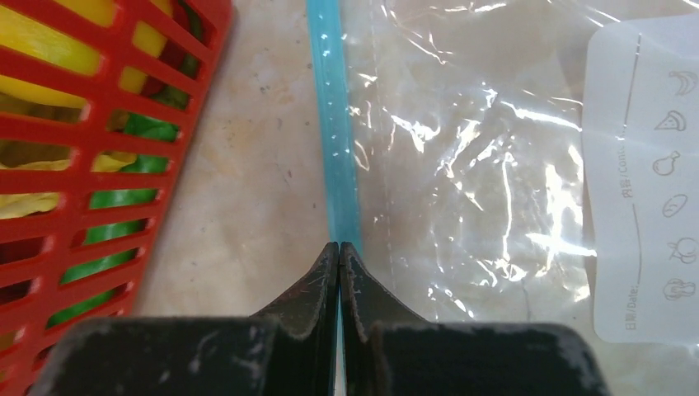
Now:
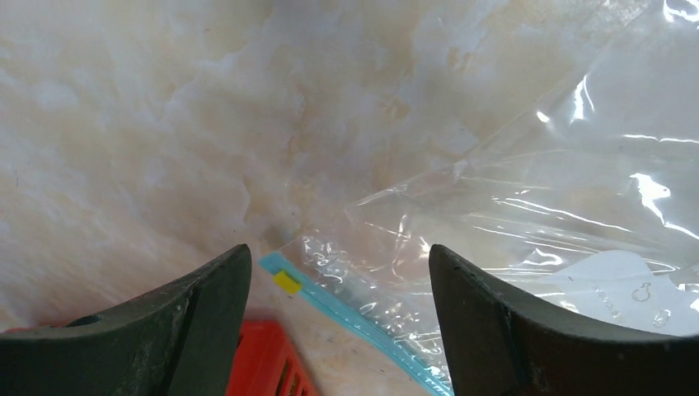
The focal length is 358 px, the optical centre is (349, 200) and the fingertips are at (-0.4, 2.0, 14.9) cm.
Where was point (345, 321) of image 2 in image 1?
[322, 66]
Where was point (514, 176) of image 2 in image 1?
out of view
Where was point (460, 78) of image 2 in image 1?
out of view
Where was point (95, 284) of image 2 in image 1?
out of view
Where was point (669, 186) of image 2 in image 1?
out of view
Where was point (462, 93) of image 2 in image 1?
out of view
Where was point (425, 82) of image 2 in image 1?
out of view
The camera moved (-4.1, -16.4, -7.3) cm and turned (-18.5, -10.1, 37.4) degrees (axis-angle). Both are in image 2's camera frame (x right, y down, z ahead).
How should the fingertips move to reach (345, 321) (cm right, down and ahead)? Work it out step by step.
Same point in image 1: (322, 66)
Lens distortion: small
With the camera's turn undone = (322, 66) rotated by (18.5, 10.1, -37.4) degrees = (253, -42)
Disparity in y = -42 - 321 = -363 px
Pixels from centre = -42 - 200 = -242 px
Depth = (focal length · move down - pixels from centre · move ahead) / disparity = (358 · (-16.4) - (-242) · (-7.3)) / (-363) = (-5871.2 - 1766.6) / (-363) = -7637.8 / (-363) = 21.0 cm
Right of the camera = (x - centre x) · depth / focal length = (345 - 349) · 21.0 / 358 = -0.2 cm
Down from the camera = (y - centre y) · depth / focal length = (321 - 200) · 21.0 / 358 = 7.1 cm
Offset = (right, down, depth) - fingertips = (-0.2, 7.1, 21.0) - (-0.4, 2.0, 14.9) = (0.2, 5.1, 6.1) cm
Between the fingers? no
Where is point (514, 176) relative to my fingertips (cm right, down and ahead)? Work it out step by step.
Same point in image 1: out of view, so can't triangulate
Estimated depth ≈ 14.6 cm
Right of the camera = (x - centre x) · depth / focal length = (514 - 349) · 14.6 / 358 = 6.7 cm
Down from the camera = (y - centre y) · depth / focal length = (176 - 200) · 14.6 / 358 = -1.0 cm
Offset = (right, down, depth) - fingertips = (6.7, -1.0, 14.6) - (-0.4, 2.0, 14.9) = (7.1, -3.0, -0.3) cm
Between the fingers? no
